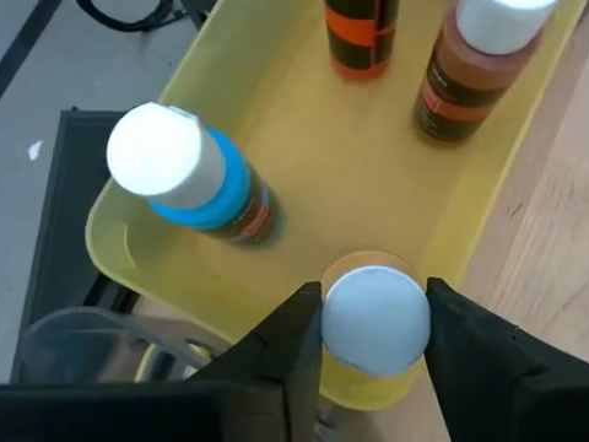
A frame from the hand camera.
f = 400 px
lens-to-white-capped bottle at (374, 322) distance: 8.7 centimeters
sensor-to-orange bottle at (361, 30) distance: 16.7 centimeters
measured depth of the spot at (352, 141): 20.4 centimeters
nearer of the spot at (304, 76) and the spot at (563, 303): the spot at (563, 303)
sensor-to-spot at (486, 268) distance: 18.4 centimeters
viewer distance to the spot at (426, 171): 19.4 centimeters
